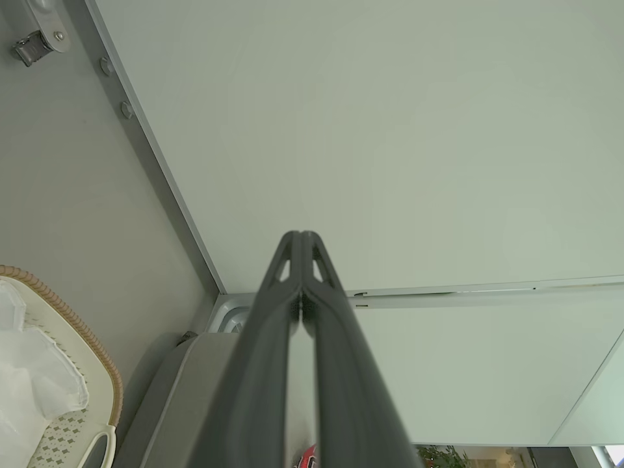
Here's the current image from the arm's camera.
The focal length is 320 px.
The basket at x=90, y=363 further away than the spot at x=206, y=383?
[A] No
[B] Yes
A
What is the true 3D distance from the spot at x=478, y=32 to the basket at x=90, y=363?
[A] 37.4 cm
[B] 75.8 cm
B
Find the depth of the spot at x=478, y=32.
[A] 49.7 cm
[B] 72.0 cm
A
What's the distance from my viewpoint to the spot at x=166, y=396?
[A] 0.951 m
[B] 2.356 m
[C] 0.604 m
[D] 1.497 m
C
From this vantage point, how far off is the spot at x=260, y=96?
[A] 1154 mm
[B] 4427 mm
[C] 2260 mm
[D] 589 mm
D
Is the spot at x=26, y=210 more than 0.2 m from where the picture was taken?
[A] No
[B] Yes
B
